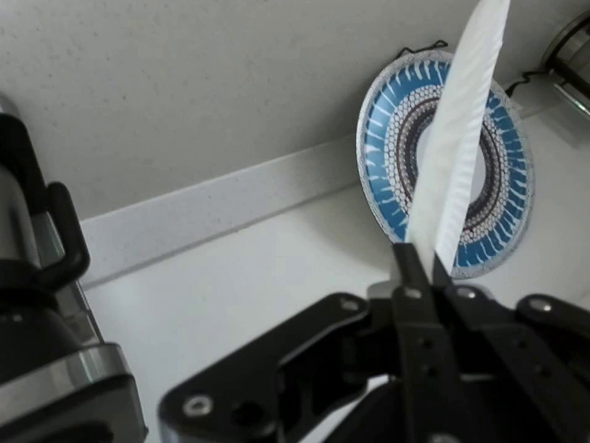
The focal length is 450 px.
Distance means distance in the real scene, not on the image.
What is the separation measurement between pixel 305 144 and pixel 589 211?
0.659 meters

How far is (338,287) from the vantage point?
733 millimetres

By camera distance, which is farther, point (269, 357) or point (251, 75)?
point (251, 75)

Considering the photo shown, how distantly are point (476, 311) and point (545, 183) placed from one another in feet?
3.328

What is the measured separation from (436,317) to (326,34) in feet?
2.040

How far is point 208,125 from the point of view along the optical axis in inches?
26.43

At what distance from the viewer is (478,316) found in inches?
4.41

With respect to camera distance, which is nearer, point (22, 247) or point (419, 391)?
point (419, 391)

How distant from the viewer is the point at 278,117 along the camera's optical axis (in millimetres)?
746

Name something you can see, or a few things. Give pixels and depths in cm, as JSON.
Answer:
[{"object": "blue-and-white patterned plate", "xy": [390, 141], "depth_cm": 76.5}]

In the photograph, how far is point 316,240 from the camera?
77.2 centimetres

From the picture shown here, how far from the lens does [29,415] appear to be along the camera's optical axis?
304 millimetres

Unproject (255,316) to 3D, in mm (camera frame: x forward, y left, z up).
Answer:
(677, 57, -142)

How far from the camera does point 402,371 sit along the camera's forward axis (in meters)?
0.088

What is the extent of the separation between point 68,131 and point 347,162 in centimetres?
48.8

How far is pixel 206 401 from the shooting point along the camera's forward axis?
0.287 feet

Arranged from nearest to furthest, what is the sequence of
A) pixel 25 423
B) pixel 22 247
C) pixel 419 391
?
pixel 419 391, pixel 25 423, pixel 22 247

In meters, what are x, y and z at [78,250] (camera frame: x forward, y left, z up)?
(0.451, 0.207, -0.028)
